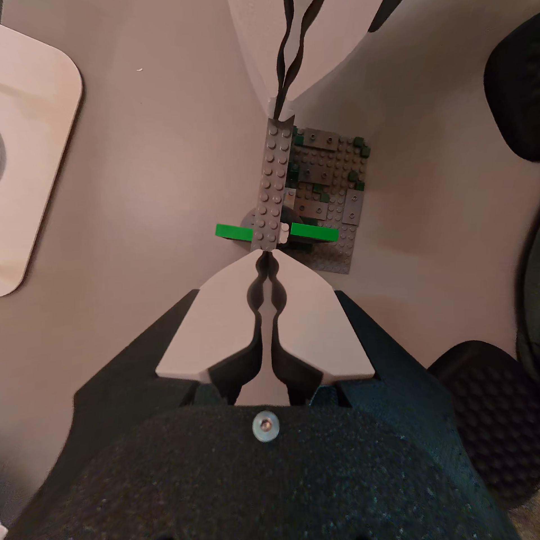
- Seen from the camera, which is farther off, the grey baseplate at [336, 254] or the long grey studded plate at [271, 187]?
1) the long grey studded plate
2) the grey baseplate
- 2)
- Which of these is closer to the viewer: the white moulded tray at [29, 146] or the spot at [506, 176]?
1) the white moulded tray at [29, 146]
2) the spot at [506, 176]
- 1)
- how far is it the spot at [506, 176] to the long grey studded plate at [271, 187]
1) 258 mm
2) 136 mm
- 1)
- Estimate the distance from the camera to the spot at [41, 402].
1) 455 mm
2) 52 mm
3) 108 mm
4) 221 mm
- 4)
- If I'm looking through this camera, how far away is the spot at [145, 117]?
1) 206 mm
2) 319 mm
- 1)
- I want to know how far the grey baseplate at [336, 254] is from the spot at [340, 224].
1) 220 mm
2) 112 mm
3) 29 mm
4) 57 mm
- 3)
- distance camera the spot at [69, 399]
1) 479 mm
2) 104 mm
3) 48 mm
4) 223 mm
- 4)
- Estimate the real-world distance between the white moulded tray at [29, 146] and the spot at [378, 82].
1) 158 mm
2) 322 mm
3) 77 mm
- 2)
